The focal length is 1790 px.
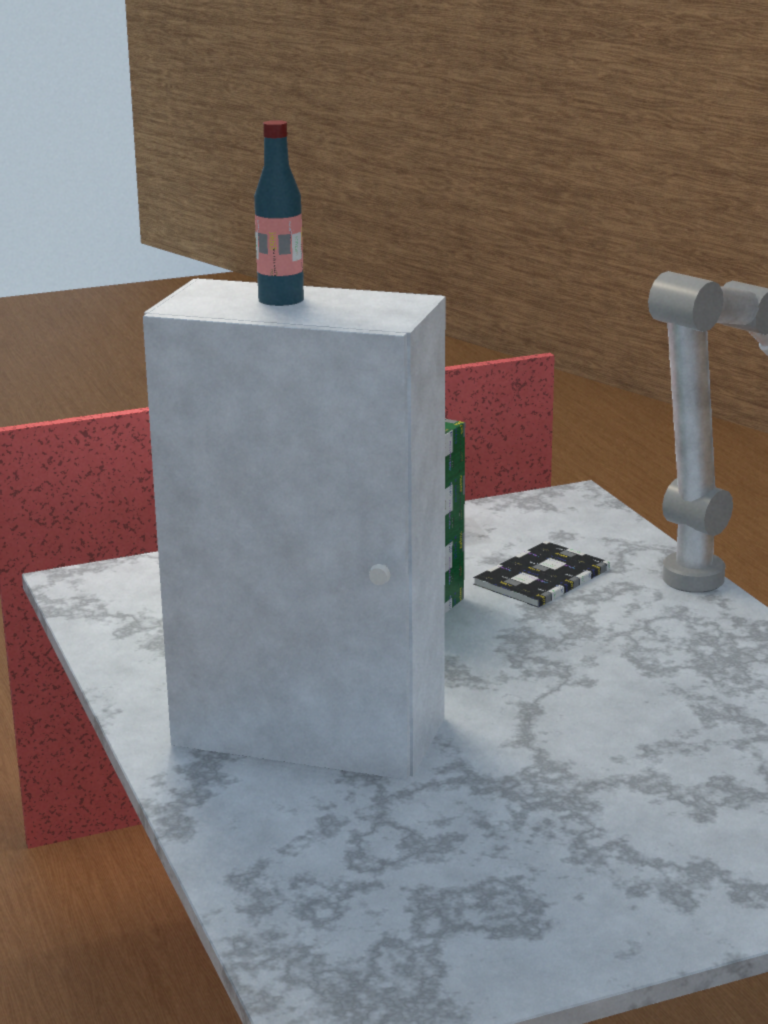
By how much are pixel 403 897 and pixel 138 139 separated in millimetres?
6033

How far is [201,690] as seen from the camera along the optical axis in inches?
97.56

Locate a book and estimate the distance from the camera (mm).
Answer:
[541,573], 3024 mm

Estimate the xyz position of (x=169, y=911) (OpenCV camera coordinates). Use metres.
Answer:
(-0.396, 0.738, 3.303)

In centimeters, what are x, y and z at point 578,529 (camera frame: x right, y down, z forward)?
(35.1, 3.2, 323.0)

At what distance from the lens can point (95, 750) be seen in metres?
3.477

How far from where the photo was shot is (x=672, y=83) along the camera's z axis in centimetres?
552.3

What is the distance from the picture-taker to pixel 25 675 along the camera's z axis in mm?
3364

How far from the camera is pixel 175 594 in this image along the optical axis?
95.71 inches

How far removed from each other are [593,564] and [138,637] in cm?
78.5

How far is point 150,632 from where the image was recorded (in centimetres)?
286.5

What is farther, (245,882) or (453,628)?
(453,628)

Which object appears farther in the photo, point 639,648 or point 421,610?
point 639,648

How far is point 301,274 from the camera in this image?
2326 mm

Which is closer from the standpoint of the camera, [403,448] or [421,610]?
[403,448]

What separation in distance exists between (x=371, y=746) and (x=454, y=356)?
159.42 inches

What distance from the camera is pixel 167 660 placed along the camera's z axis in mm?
2476

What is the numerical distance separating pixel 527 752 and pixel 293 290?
724 millimetres
